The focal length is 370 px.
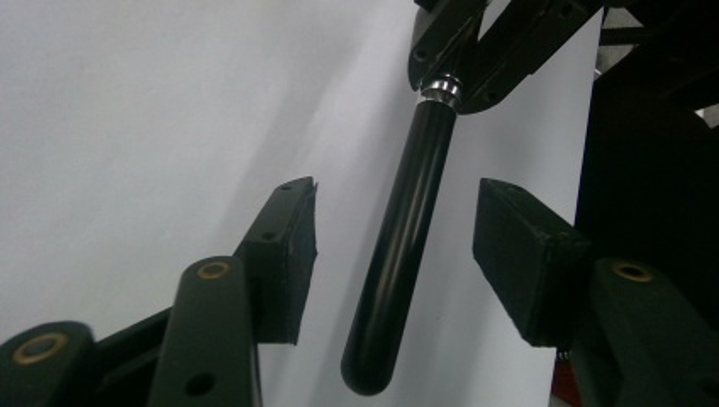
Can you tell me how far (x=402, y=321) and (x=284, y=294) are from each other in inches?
1.11

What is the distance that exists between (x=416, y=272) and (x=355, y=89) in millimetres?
106

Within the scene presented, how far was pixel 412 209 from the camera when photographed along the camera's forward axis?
90 millimetres

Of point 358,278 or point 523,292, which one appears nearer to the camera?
point 523,292

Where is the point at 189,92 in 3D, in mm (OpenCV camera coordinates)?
(-65, -43, 140)

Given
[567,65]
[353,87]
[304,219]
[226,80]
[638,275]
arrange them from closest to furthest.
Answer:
[638,275]
[304,219]
[226,80]
[353,87]
[567,65]

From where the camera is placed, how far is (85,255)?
4.63 inches

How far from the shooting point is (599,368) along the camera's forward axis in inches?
2.43

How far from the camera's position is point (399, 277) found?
3.33 inches

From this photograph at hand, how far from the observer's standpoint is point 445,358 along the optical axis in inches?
6.20

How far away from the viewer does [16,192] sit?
0.114 metres

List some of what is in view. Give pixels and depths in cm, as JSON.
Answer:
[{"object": "black handle", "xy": [407, 246], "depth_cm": 8.7}]

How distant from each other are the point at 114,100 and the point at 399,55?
12.3 centimetres

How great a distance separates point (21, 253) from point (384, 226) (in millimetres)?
112

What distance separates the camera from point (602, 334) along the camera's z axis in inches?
2.47

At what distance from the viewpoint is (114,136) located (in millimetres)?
128

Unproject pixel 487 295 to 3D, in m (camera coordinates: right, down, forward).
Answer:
(0.060, 0.043, 0.172)
